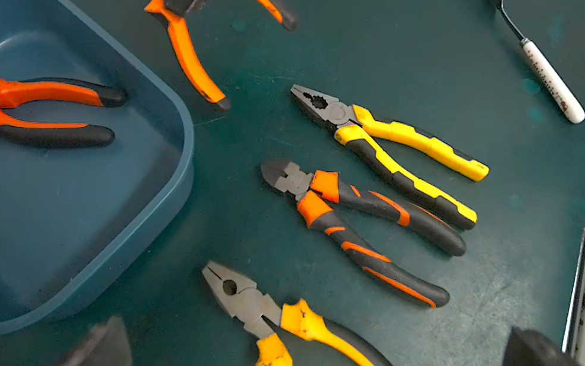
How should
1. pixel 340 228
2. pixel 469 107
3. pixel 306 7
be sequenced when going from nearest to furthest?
pixel 340 228
pixel 469 107
pixel 306 7

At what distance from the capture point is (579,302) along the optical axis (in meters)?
0.300

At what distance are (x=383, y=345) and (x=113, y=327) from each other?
22.2 centimetres

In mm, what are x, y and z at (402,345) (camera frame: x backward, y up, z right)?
(-283, -101, 76)

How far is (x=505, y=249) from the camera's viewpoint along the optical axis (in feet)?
1.000

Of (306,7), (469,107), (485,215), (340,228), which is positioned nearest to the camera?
(340,228)

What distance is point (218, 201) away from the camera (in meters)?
0.313

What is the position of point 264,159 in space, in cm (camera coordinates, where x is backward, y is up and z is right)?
(-32.4, 2.0, -2.1)

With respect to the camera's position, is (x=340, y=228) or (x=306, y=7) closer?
(x=340, y=228)

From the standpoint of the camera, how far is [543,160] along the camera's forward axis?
0.330m

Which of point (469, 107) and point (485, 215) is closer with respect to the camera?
point (485, 215)

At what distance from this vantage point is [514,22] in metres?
0.381

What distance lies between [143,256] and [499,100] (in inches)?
12.65

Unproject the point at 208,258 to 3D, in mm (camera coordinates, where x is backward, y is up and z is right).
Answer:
(-298, -48, -59)

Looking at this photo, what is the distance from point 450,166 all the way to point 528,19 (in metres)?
0.196

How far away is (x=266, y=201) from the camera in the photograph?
0.313 m

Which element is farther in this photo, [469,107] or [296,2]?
[296,2]

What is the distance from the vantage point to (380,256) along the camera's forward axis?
0.283m

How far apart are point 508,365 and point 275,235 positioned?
0.715 feet

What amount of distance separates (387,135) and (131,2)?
10.60 inches

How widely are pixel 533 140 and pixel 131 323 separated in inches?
13.52

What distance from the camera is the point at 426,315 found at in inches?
11.36

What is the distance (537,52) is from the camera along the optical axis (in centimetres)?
34.9
